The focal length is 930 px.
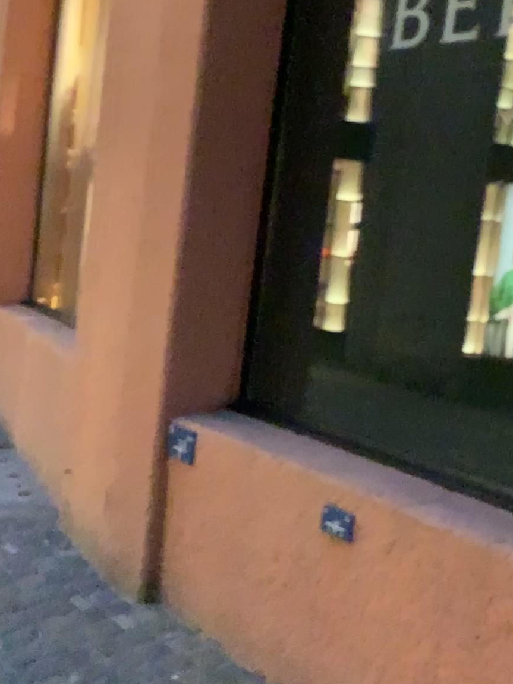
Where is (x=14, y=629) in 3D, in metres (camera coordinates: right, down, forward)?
(-0.75, 0.89, 2.89)

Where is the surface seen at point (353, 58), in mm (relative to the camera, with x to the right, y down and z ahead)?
(301, -882, 2893)

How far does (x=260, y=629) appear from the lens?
2.73 meters

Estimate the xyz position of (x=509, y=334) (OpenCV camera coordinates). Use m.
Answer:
(0.65, -0.02, 2.41)

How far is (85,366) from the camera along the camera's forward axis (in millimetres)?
3524

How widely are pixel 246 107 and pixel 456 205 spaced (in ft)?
2.91

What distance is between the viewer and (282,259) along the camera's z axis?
124 inches

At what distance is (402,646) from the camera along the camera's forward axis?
2.28 metres

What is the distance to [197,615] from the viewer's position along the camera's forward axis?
2.97 meters

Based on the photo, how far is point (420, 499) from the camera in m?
2.36

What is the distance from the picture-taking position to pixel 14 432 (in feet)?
16.2

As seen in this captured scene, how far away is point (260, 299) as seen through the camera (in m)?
3.22

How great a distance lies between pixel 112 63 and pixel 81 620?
2009 millimetres

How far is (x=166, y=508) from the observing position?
3.11 m

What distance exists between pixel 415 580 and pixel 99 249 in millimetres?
1755

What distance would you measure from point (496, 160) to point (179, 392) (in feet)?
4.24

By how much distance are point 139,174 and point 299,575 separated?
1.47m
